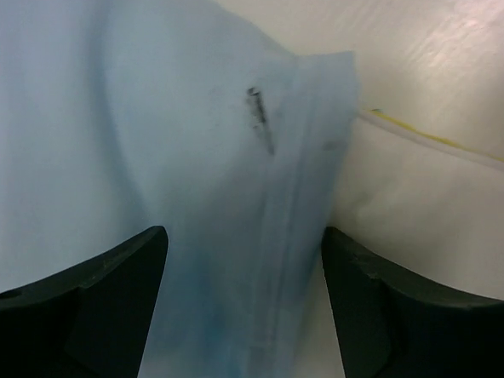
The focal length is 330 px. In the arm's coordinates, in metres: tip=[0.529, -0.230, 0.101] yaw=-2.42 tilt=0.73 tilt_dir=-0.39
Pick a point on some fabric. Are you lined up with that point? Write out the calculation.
Fabric: pixel (140, 108)
Going straight down, the gripper lands at: (247, 228)
Offset right in the picture ≈ -0.055 m
Offset up in the picture ≈ 0.055 m
Picture right, in the arm's axes = (cos(yaw), sin(yaw)) = (cos(-2.42), sin(-2.42)) = (-0.751, -0.661)
Picture up, in the arm's axes = (-sin(yaw), cos(yaw)) = (0.661, -0.751)
Move = offset right * picture right + offset up * picture up = -0.055 * (-0.751, -0.661) + 0.055 * (0.661, -0.751) = (0.078, -0.005) m
New position = tip + move = (0.529, -0.230) + (0.078, -0.005) = (0.607, -0.235) m
Length of the move = sqrt(0.078^2 + (-0.005)^2) = 0.078 m
Lined up (within 0.02 m)? 0.078 >= 0.02, so no
